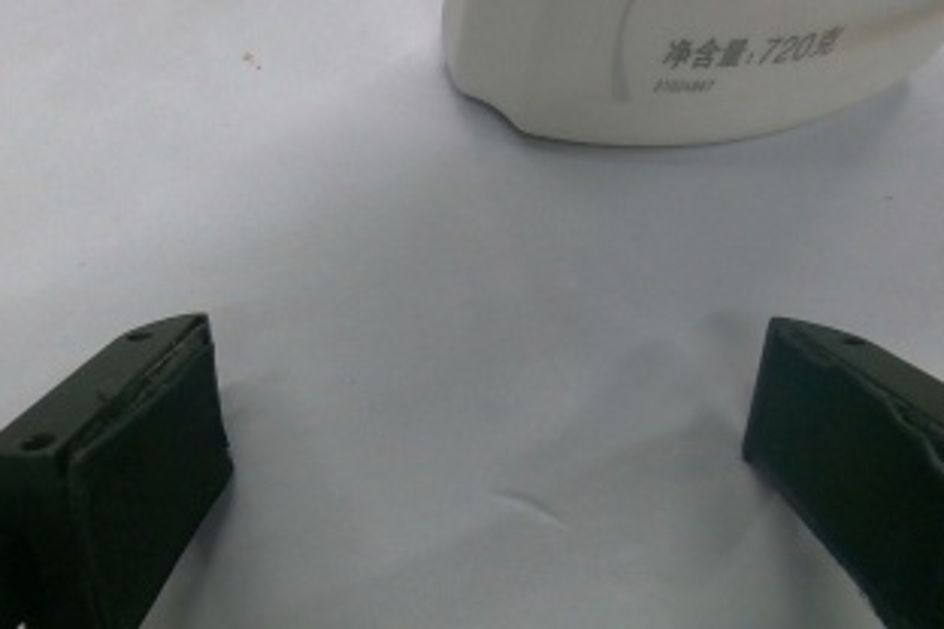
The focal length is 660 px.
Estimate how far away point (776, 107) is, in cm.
12.0
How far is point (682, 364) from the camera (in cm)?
11.0
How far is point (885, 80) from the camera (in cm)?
12.6
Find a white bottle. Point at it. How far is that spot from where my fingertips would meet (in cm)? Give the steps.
Where the fingertips would meet: at (503, 375), depth ≈ 11.2 cm
White bottle: at (603, 71), depth ≈ 10.9 cm
Ahead = object depth − fingertip depth = 10.9 − 11.2 = -0.3 cm
Right of the fingertips ≈ 1.7 cm
Down from the fingertips ≈ -5.1 cm
Straight-line distance = √(ahead² + right² + down²) = √((-0.3)² + 1.7² + (-5.1)²) = 5.4 cm
